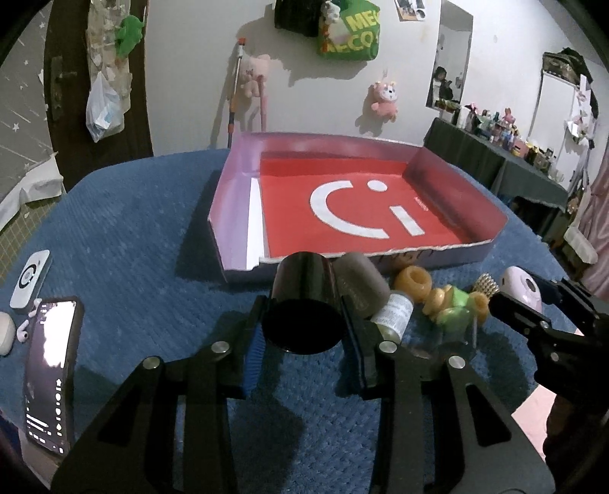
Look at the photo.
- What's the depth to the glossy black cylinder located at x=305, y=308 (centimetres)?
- approx. 9.5 cm
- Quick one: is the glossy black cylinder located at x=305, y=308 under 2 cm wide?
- no
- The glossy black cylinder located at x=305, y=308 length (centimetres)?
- approx. 5.1 cm
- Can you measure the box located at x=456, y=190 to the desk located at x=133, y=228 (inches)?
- approx. 17.5 in
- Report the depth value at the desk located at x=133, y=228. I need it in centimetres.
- approx. 23.7 cm
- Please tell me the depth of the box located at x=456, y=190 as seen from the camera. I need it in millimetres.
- approx. 286 mm
